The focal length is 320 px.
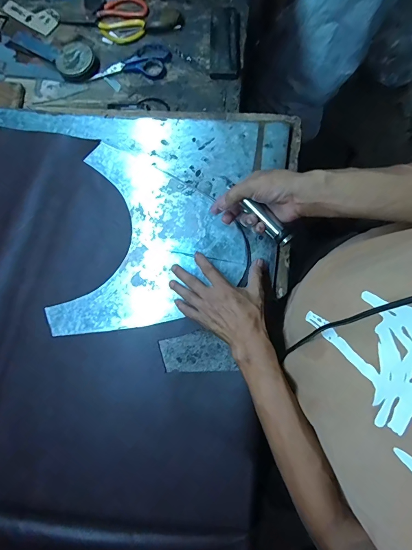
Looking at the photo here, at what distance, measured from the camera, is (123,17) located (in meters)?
0.653

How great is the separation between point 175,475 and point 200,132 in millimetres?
560

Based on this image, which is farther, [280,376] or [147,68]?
[147,68]

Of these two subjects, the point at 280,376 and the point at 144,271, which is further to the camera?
the point at 144,271

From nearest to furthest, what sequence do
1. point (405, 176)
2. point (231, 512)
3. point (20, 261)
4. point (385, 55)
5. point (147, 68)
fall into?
point (405, 176)
point (231, 512)
point (20, 261)
point (147, 68)
point (385, 55)

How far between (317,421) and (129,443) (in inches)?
11.89

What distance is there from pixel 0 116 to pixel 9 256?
27.9cm

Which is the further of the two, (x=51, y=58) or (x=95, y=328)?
(x=51, y=58)

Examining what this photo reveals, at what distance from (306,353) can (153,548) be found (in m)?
0.362

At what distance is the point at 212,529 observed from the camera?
464 mm

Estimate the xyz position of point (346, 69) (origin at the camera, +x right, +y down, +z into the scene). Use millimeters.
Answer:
(472, -690, 1088)

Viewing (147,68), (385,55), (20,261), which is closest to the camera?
(20,261)

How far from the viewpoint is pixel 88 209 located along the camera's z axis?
58.4cm

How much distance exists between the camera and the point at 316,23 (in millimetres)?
990

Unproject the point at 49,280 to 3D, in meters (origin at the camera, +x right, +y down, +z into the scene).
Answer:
(-0.267, 0.009, 0.554)

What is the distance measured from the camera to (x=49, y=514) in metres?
0.471

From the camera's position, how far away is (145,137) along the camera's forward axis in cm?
58.3

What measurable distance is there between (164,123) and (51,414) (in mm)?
520

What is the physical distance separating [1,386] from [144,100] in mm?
565

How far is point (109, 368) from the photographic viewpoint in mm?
527

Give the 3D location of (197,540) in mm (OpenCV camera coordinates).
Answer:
(-12, 378, 463)

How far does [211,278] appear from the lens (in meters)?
0.482

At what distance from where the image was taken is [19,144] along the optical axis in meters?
0.608
